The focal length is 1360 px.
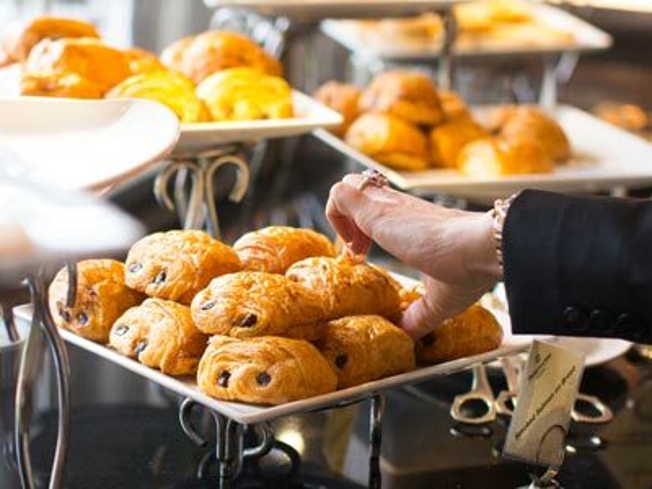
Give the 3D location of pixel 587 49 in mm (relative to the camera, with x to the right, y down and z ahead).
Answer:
(583, -436, 3105)

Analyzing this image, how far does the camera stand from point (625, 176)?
2.16 meters

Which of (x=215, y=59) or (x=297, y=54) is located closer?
(x=215, y=59)

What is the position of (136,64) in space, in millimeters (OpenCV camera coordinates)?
(-243, -231, 1726)

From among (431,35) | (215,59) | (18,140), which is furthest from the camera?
(431,35)

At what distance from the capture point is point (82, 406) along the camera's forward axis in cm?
135

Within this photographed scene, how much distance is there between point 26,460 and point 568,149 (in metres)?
1.56

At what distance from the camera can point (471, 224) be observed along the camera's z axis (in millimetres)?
1031

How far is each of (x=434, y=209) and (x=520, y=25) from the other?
7.86 ft

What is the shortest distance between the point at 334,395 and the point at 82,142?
1.02 feet

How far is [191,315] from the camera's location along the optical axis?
1160mm

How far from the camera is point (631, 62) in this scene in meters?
5.77

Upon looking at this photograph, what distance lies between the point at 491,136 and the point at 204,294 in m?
1.22

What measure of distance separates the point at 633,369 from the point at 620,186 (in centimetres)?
59

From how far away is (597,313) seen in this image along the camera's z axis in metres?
0.99

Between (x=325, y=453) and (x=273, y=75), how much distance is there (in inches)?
30.7

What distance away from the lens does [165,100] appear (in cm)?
160

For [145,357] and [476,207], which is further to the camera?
[476,207]

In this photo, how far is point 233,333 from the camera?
113cm

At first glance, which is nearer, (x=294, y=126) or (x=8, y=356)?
(x=8, y=356)

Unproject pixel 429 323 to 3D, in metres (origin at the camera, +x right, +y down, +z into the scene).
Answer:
(0.09, 0.07, 1.18)

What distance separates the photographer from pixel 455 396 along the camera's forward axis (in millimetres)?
1477

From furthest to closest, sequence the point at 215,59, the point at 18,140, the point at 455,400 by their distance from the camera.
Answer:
the point at 215,59, the point at 455,400, the point at 18,140
